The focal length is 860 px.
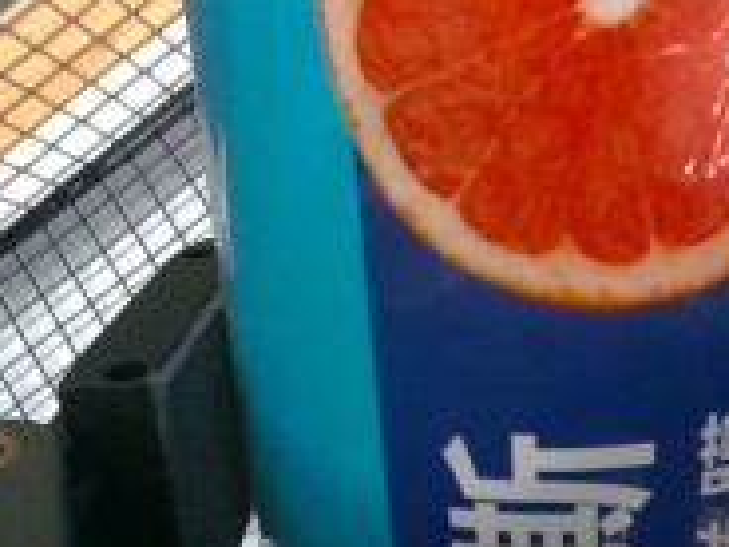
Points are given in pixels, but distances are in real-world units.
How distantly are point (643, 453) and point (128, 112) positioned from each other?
283 millimetres

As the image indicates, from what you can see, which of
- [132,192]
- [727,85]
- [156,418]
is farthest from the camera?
[132,192]

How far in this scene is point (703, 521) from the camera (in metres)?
0.06

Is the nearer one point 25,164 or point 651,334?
point 651,334

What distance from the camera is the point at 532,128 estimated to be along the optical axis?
0.06m

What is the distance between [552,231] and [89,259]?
28.9 cm

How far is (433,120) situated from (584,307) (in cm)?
1.7

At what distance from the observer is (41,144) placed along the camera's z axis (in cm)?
32.8

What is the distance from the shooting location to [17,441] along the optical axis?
0.249 feet

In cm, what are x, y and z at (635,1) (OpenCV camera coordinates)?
(1.7, -1.7, 5.3)

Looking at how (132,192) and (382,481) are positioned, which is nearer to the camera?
(382,481)

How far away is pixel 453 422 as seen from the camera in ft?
0.21

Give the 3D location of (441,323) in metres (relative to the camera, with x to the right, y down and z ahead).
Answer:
(0.006, 0.004, 0.062)

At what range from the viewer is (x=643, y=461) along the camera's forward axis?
0.06 meters

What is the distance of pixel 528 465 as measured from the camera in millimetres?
63

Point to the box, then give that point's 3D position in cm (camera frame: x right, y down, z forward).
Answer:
(568, 334), at (1.5, 0.4, 6.0)

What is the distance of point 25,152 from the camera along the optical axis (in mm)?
334
